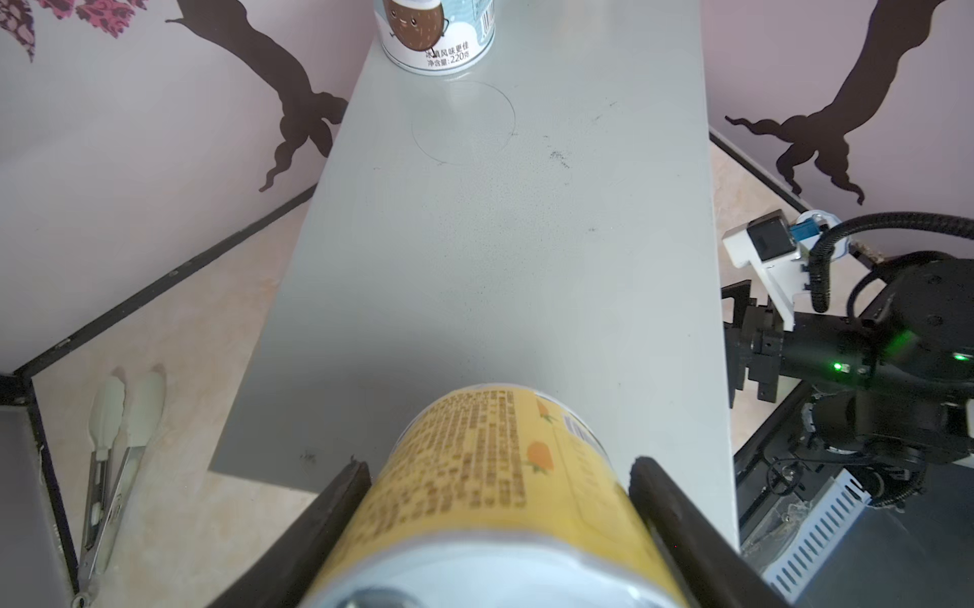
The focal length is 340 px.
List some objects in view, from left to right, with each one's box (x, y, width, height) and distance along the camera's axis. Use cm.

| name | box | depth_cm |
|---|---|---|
| metal tongs | [72, 371, 93, 237] | 46.3 |
| blue and white can | [373, 0, 122, 74] | 19.2 |

